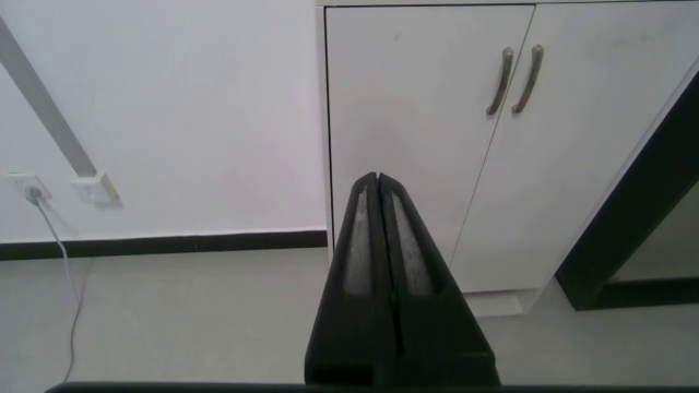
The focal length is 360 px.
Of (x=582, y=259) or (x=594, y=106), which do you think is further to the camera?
(x=582, y=259)

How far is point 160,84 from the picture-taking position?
63.5 centimetres

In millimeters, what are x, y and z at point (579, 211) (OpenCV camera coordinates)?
(378, 18, 583)

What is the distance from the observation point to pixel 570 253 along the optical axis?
83.6 cm

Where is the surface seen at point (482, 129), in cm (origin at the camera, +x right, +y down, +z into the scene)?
(17.0, -9.0, 45.4)

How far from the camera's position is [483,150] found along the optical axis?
48.0 centimetres

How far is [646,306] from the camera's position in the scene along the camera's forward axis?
85.4 cm

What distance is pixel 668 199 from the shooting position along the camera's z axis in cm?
57.0

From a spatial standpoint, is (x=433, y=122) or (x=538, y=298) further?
(x=538, y=298)

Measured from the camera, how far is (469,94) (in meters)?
0.42

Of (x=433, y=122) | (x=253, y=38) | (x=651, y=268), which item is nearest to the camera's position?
(x=433, y=122)

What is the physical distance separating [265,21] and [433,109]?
0.33m

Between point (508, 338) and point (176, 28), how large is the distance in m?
0.90

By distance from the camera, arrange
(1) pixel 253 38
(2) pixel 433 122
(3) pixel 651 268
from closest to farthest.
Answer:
(2) pixel 433 122 < (1) pixel 253 38 < (3) pixel 651 268

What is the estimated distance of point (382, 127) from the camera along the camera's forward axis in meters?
0.43

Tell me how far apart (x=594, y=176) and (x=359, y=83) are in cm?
39.2

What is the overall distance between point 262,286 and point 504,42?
2.389ft

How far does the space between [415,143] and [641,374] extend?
75.9 centimetres

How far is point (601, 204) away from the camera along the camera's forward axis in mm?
571

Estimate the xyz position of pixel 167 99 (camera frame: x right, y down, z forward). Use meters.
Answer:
(-0.332, -0.184, 0.655)

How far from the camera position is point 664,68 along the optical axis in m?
0.42

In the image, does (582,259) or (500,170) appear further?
(582,259)

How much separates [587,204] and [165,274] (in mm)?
921
